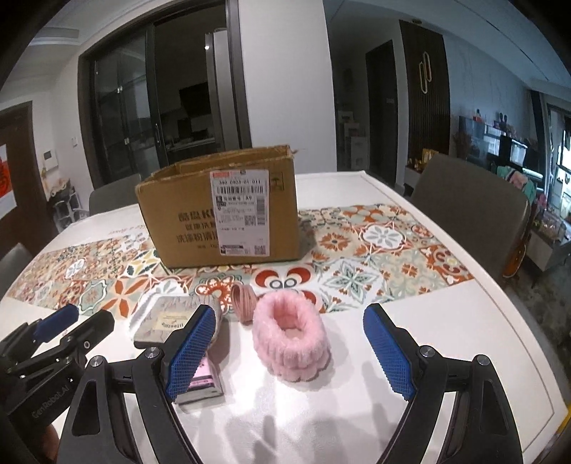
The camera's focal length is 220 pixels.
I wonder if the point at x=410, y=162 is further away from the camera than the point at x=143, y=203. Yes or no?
Yes.
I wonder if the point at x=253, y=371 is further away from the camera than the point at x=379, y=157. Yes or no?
No.
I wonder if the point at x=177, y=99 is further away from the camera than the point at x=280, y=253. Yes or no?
Yes.
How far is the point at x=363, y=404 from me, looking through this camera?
14.6 centimetres or so.
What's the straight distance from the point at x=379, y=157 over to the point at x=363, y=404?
Just about 346.2 centimetres.
